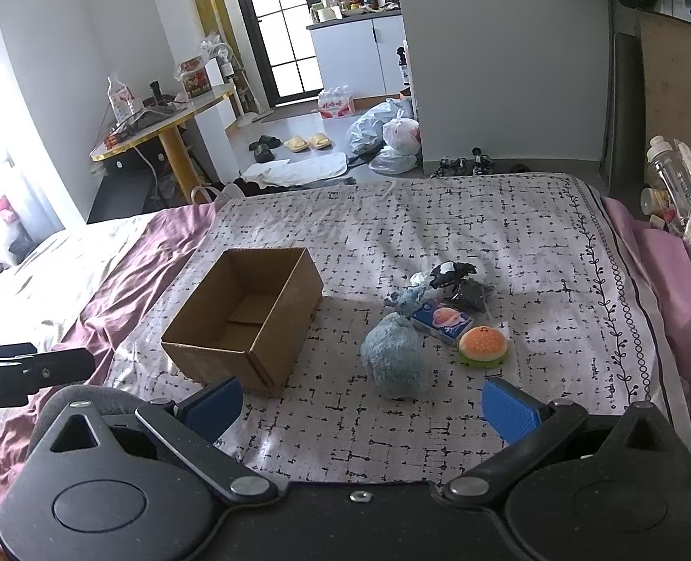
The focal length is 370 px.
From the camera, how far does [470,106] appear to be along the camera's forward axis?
141.5cm

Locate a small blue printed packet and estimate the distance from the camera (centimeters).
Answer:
(441, 321), 45.2 centimeters

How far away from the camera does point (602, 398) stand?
12.96 inches

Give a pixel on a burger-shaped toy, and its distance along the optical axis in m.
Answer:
(483, 345), 0.400 m

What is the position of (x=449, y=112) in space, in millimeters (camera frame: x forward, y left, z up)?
(1458, -441, 731)

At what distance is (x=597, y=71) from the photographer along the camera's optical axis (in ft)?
3.70

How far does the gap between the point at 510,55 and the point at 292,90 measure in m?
2.35

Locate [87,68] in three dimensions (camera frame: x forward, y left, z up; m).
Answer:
(1.324, 1.323, 1.080)

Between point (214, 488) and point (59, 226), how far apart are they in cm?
227.1

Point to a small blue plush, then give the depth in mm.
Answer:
(408,299), 486 mm

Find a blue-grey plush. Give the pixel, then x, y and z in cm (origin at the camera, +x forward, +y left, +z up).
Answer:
[395,356], at (37.1, -5.0, -7.7)

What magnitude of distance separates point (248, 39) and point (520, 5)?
250.1cm

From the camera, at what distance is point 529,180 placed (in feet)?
2.21

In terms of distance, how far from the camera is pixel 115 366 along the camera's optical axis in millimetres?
541

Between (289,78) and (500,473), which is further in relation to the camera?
(289,78)

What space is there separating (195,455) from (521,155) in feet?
5.83

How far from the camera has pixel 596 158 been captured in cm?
139.5

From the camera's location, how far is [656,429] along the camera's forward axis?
5.9cm

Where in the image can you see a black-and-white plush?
(454, 270)

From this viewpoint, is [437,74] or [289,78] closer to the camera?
[437,74]

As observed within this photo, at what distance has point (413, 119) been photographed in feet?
5.61

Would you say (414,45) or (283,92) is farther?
(283,92)
